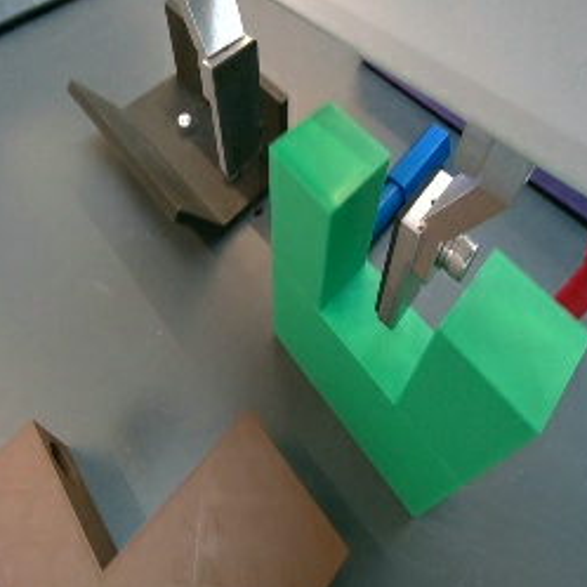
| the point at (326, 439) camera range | 19 centimeters |
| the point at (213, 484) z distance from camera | 15 centimeters |
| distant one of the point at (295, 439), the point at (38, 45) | the point at (38, 45) |
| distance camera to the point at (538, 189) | 26 centimeters |
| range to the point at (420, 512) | 16 centimeters |
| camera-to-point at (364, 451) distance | 18 centimeters |
